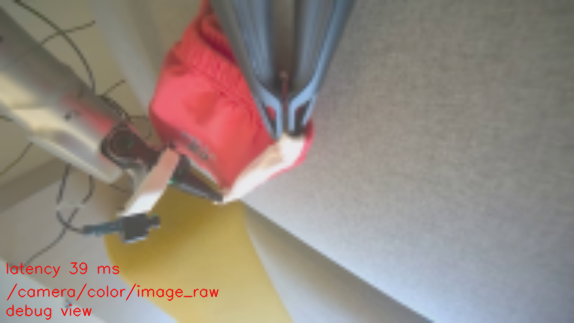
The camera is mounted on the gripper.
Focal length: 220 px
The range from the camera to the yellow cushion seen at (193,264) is 0.652 meters.
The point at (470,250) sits 0.126 meters from the camera.
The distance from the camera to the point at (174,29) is 0.228 meters.
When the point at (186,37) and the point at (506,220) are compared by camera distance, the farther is the point at (186,37).
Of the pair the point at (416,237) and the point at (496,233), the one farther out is the point at (416,237).
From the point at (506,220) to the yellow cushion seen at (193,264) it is 0.740 meters.
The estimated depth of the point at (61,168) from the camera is 0.658 meters.
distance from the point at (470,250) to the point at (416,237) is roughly 0.031 meters
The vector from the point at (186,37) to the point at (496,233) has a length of 0.208 meters.
